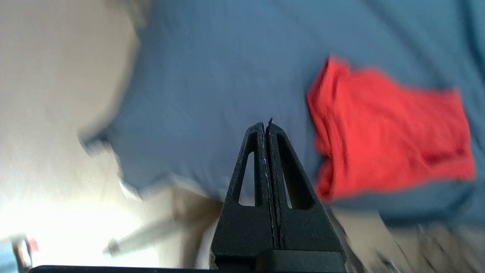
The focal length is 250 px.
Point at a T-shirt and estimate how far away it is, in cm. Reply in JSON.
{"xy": [387, 137], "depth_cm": 37.6}
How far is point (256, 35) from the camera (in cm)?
33.8
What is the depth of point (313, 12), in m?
0.40
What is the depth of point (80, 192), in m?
0.72
